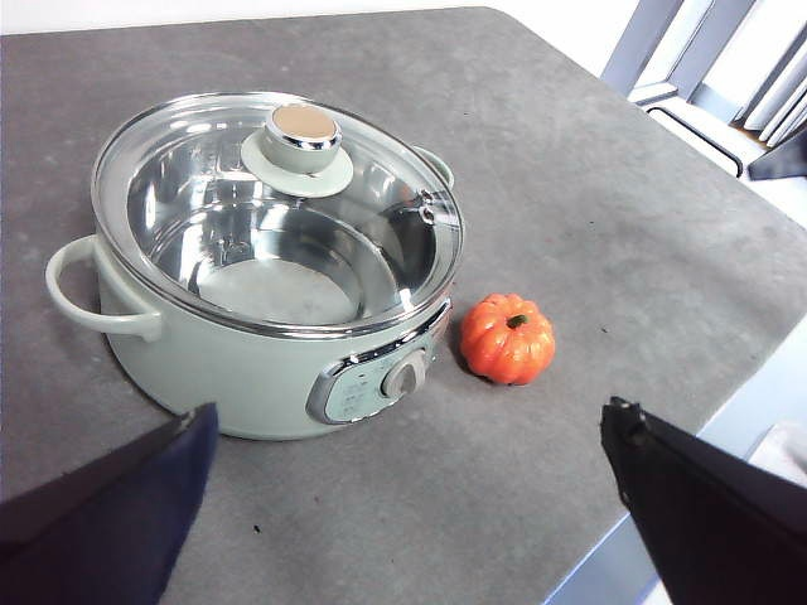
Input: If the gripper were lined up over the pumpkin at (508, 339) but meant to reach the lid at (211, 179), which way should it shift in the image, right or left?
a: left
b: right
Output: a: left
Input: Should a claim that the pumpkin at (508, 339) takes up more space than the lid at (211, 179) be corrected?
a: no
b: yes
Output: b: yes
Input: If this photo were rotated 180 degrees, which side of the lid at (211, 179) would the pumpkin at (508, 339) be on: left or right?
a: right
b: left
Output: b: left
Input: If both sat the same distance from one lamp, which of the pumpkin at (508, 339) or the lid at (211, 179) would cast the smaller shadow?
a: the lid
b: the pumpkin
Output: b: the pumpkin
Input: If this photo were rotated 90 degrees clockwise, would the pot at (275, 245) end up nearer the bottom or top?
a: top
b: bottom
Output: a: top
